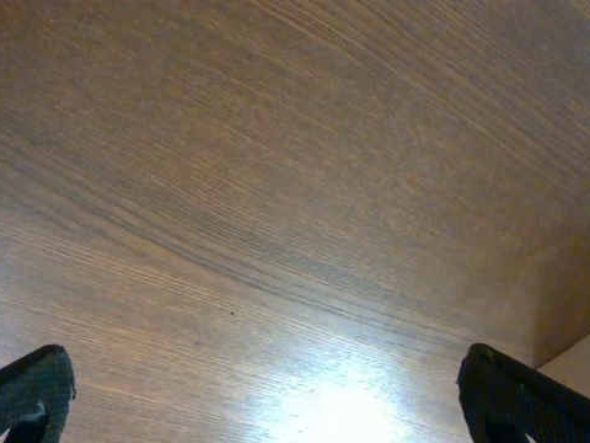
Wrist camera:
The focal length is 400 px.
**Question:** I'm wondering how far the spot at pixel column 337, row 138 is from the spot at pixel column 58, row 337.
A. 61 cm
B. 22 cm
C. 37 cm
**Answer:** B

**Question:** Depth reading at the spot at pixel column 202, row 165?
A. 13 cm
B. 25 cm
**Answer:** B

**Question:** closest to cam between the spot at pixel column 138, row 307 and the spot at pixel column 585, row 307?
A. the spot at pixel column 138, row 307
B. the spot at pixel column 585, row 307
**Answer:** A

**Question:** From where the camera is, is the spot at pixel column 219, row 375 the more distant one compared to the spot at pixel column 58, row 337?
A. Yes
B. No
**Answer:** A

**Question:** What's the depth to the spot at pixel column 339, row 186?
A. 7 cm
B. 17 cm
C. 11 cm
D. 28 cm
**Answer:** D

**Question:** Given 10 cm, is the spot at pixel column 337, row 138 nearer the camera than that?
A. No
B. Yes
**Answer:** A

